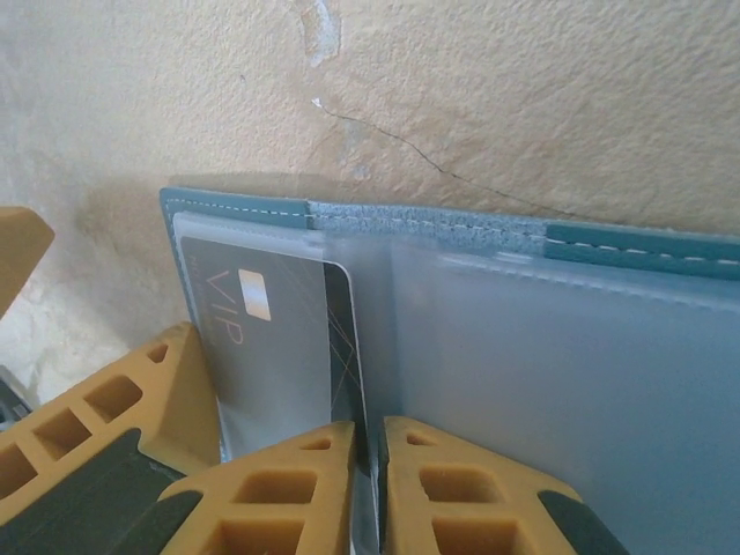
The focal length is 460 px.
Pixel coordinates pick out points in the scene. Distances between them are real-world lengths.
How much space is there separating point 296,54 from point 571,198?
2.14 inches

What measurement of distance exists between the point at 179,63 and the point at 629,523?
0.12m

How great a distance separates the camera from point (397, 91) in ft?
0.24

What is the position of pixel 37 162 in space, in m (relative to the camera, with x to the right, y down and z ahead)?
(-0.129, -0.044, 0.176)

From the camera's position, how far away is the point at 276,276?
9.4 centimetres

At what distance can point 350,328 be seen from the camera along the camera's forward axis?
0.288ft

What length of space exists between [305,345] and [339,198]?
0.104ft

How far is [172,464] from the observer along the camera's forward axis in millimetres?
103

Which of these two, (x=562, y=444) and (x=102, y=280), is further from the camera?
(x=102, y=280)

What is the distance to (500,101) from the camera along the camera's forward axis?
2.51 inches

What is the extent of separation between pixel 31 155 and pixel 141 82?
3.80 inches

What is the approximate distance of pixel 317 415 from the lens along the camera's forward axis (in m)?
0.10

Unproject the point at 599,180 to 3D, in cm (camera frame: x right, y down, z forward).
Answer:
(3.0, -1.2, 5.9)

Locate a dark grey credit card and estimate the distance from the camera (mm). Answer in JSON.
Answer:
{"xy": [272, 335], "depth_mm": 102}

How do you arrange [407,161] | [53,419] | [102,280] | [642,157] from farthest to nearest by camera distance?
[102,280] → [53,419] → [407,161] → [642,157]

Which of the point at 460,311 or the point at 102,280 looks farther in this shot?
the point at 102,280

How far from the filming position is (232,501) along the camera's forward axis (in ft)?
0.21

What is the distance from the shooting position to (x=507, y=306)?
0.07 meters
